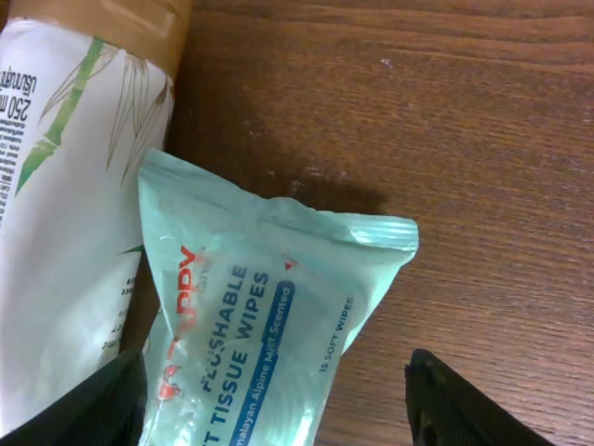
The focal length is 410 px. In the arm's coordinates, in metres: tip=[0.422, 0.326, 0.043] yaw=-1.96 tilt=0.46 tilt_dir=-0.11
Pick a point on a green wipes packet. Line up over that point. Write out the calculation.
Green wipes packet: pixel (276, 270)
Going straight down, the gripper lands at: (273, 363)
Offset right in the image ≈ -0.001 m
Offset up in the image ≈ 0.022 m
Image right, in the arm's axes = (cos(yaw), sin(yaw)) = (cos(-1.96), sin(-1.96)) = (-0.379, -0.925)
Image up, in the arm's axes = (-sin(yaw), cos(yaw)) = (0.925, -0.379)
Move = offset right × image right + offset up × image up = -0.001 × (-0.379, -0.925) + 0.022 × (0.925, -0.379) = (0.021, -0.007) m
Target = tip + move = (0.422, 0.326) + (0.021, -0.007) = (0.443, 0.319) m
Distance to move = √(0.021² + (-0.007)²) = 0.022 m
Lined up to begin with (within 0.02 m)? 0.022 ≥ 0.02, so no
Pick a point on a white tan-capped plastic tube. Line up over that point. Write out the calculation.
White tan-capped plastic tube: pixel (81, 95)
Going straight down, the gripper lands at: (273, 363)
Offset right in the image ≈ -0.050 m
Offset up in the image ≈ 0.067 m
Image right, in the arm's axes = (cos(yaw), sin(yaw)) = (cos(-1.96), sin(-1.96)) = (-0.379, -0.925)
Image up, in the arm's axes = (-sin(yaw), cos(yaw)) = (0.925, -0.379)
Move = offset right × image right + offset up × image up = -0.050 × (-0.379, -0.925) + 0.067 × (0.925, -0.379) = (0.081, 0.021) m
Target = tip + move = (0.422, 0.326) + (0.081, 0.021) = (0.503, 0.347) m
Distance to move = √(0.081² + 0.021²) = 0.084 m
Lined up to begin with (within 0.02 m)? 0.084 ≥ 0.02, so no
